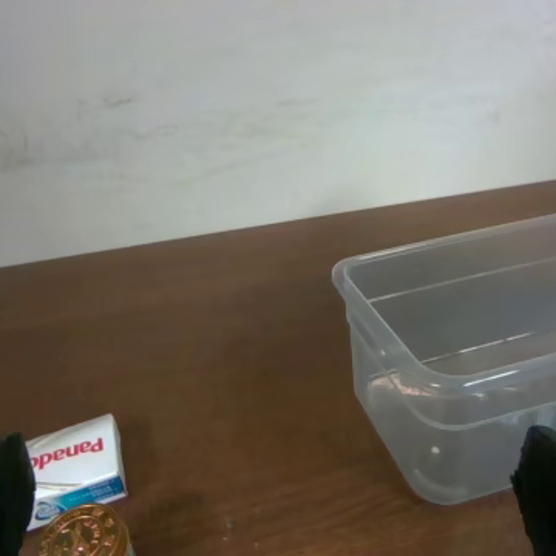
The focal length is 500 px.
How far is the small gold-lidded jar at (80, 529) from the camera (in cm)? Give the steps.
True size ≈ 3.7 cm
Edges: (45, 529), (125, 529)
Size in pixels = 125 − 45 = 80 px
Depth = focal length × true size ÷ size in pixels = 500 × 3.7 ÷ 80 = 23.1 cm
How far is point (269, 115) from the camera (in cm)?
57.7
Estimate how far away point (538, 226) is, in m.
0.34
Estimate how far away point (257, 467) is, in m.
0.31
